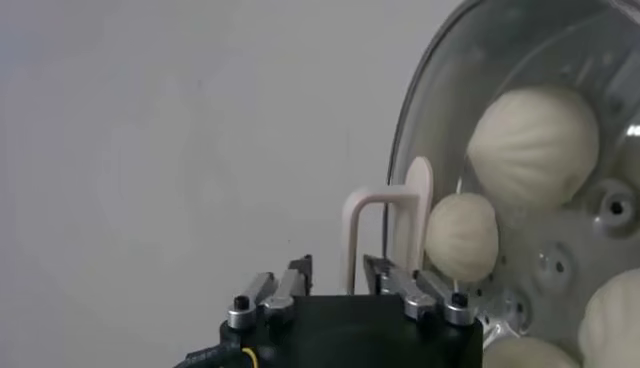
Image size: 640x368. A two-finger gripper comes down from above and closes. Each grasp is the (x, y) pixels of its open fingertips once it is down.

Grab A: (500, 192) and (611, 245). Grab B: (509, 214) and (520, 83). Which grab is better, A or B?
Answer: B

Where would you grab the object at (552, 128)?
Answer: [[532, 217], [533, 84]]

